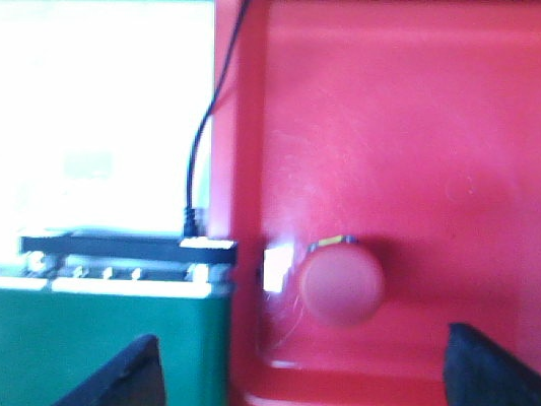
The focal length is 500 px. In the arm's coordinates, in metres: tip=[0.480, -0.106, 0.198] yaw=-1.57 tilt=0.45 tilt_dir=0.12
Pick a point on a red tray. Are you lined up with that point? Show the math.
Red tray: pixel (450, 134)
Going straight down, the gripper lands at: (323, 328)
Gap right in the image ~ 0.071 m
Gap up in the image ~ 0.099 m
Image right, in the arm's axes = (cos(yaw), sin(yaw)) = (cos(-1.57), sin(-1.57)) = (0.001, -1.000)
Image up, in the arm's axes = (-sin(yaw), cos(yaw)) = (1.000, 0.001)
Move = gap right * image right + gap up * image up = 0.071 * (0.001, -1.000) + 0.099 * (1.000, 0.001) = (0.099, -0.071) m
Target = tip + move = (0.480, -0.106) + (0.099, -0.071) = (0.579, -0.177) m
Distance to move = sqrt(0.099**2 + (-0.071)**2) = 0.122 m
Lined up (within 0.02 m)? 0.122 >= 0.02, so no
